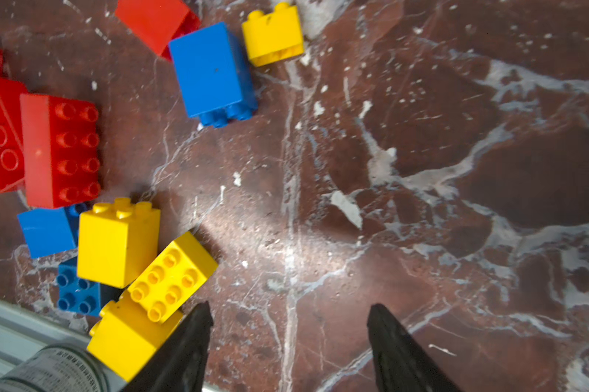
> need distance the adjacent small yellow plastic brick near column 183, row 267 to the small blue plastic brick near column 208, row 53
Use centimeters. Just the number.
12.0
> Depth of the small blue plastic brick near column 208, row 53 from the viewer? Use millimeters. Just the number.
129
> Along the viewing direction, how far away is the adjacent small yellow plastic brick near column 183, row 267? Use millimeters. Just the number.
158
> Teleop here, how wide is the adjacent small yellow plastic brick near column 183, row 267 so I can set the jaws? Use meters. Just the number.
0.031
